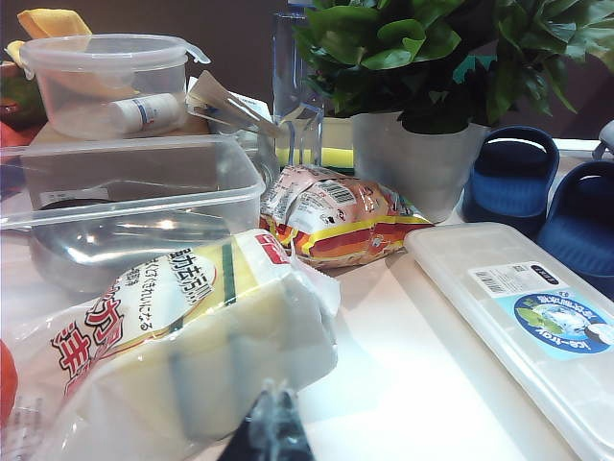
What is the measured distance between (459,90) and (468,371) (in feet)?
0.686

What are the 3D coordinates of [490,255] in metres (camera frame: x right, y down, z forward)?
(0.154, 0.023, 0.377)

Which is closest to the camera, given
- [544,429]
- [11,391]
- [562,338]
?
[11,391]

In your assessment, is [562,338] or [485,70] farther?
[485,70]

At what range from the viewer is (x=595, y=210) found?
1.544ft

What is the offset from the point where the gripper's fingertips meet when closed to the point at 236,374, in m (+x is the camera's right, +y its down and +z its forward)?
(-0.031, 0.039, 0.134)

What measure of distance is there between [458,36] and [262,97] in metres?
0.406

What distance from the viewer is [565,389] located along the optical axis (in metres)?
0.258

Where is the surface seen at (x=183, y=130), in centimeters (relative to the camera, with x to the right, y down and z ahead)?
(-14.1, -10.8, 47.8)

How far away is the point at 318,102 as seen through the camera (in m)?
0.505

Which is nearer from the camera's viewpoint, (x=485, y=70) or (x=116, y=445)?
(x=116, y=445)

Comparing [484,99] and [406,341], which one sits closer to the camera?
[406,341]

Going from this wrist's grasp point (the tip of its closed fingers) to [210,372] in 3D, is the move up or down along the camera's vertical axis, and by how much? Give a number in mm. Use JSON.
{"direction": "down", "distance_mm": 36}

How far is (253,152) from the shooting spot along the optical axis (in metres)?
0.477

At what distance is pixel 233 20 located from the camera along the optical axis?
24.23 inches

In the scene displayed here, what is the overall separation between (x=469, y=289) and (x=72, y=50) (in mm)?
466

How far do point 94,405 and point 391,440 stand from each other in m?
0.161

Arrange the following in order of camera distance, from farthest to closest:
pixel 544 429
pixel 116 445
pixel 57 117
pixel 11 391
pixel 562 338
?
1. pixel 57 117
2. pixel 562 338
3. pixel 544 429
4. pixel 11 391
5. pixel 116 445

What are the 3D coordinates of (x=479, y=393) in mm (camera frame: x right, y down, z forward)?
(109, 108, 288)

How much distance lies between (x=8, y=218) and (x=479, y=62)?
360 mm

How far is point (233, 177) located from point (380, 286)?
167 mm

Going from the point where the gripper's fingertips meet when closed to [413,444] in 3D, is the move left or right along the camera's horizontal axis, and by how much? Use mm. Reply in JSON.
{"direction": "right", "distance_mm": 67}

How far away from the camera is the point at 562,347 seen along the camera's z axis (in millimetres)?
287

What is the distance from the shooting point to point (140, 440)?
0.706 feet

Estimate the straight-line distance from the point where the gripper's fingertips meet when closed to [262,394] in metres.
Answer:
0.157

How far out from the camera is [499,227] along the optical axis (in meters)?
0.421

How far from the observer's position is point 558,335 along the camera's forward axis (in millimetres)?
296
